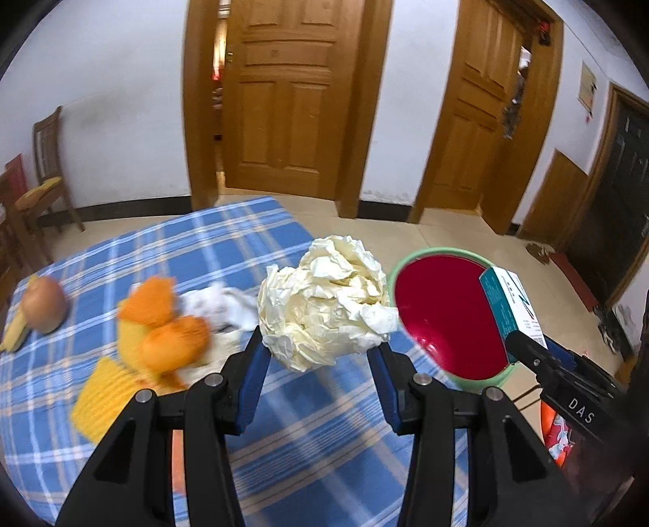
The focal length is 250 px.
depth reading for pixel (523, 195) - 1400 mm.
the crumpled paper ball located at (327, 301) distance from lens - 101 mm.
distance camera to pixel (350, 435) - 166 mm.
larger camera distance pixel (444, 118) or pixel (274, 342) - Pixel (444, 118).
deeper of pixel (337, 434) and pixel (409, 265) - Pixel (409, 265).
